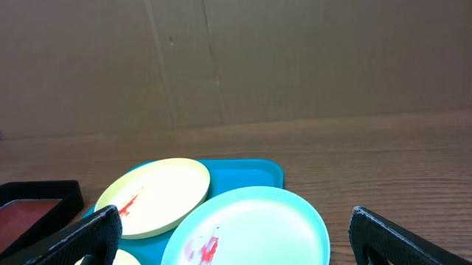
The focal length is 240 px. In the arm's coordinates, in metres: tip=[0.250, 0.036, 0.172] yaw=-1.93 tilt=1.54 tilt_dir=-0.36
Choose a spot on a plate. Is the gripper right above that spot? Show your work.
Plate: at (258, 227)
Spot straight below the gripper: below the image
Gap right in the image ≈ 0.005 m
Gap up in the image ≈ 0.151 m
Image right, in the arm's axes = (cos(yaw), sin(yaw)) = (cos(-1.93), sin(-1.93)) = (-0.352, -0.936)
Image up, in the arm's axes = (-sin(yaw), cos(yaw)) = (0.936, -0.352)
Move = gap right × image right + gap up × image up = 0.005 × (-0.352, -0.936) + 0.151 × (0.936, -0.352) = (0.140, -0.058) m
New position = tip + move = (0.250, 0.036) + (0.140, -0.058) = (0.390, -0.022) m
Length of the move = √(0.140² + (-0.058)²) = 0.152 m
Lined up (within 0.02 m)? 0.152 ≥ 0.02, so no
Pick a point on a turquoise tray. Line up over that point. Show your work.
Turquoise tray: at (234, 173)
Spot straight below the gripper: below the image
Gap right in the image ≈ -0.026 m
Gap up in the image ≈ 0.283 m
Image right, in the arm's axes = (cos(yaw), sin(yaw)) = (cos(-1.93), sin(-1.93)) = (-0.352, -0.936)
Image up, in the arm's axes = (-sin(yaw), cos(yaw)) = (0.936, -0.352)
Move = gap right × image right + gap up × image up = -0.026 × (-0.352, -0.936) + 0.283 × (0.936, -0.352) = (0.274, -0.075) m
New position = tip + move = (0.250, 0.036) + (0.274, -0.075) = (0.524, -0.039) m
Length of the move = √(0.274² + (-0.075)²) = 0.284 m
Lined up already (within 0.02 m)? 0.284 ≥ 0.02, so no
